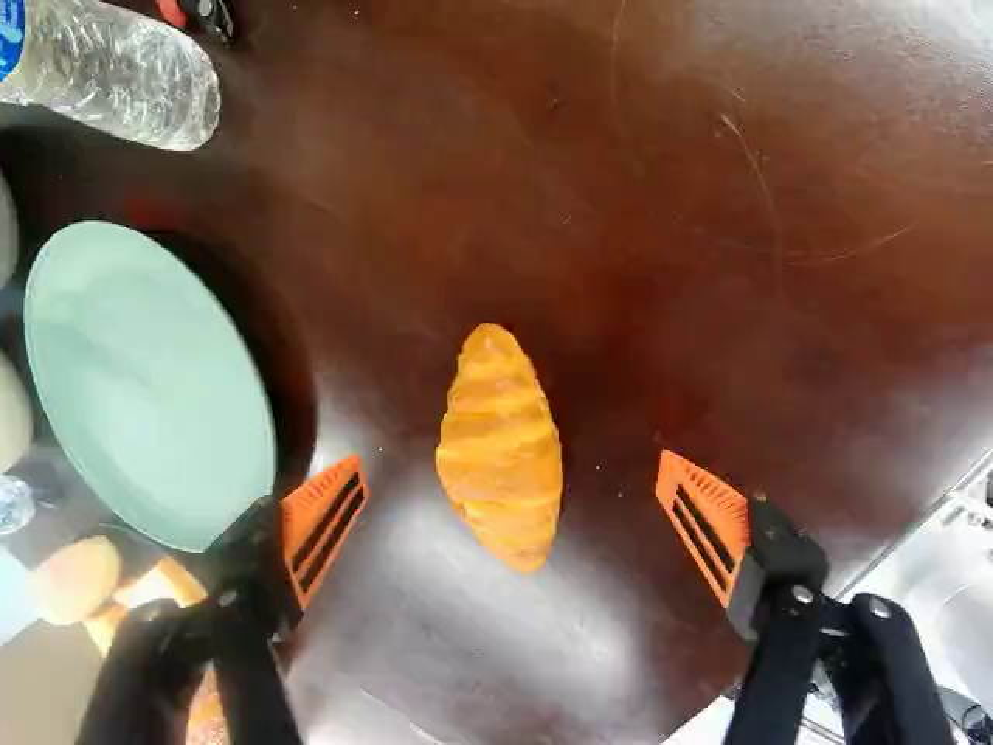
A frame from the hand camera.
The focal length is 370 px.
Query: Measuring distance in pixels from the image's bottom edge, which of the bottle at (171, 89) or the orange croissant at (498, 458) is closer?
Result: the orange croissant
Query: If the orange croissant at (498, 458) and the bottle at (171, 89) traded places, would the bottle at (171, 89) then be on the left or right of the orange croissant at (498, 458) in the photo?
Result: right
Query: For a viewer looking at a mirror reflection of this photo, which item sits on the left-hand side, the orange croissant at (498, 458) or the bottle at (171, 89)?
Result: the orange croissant
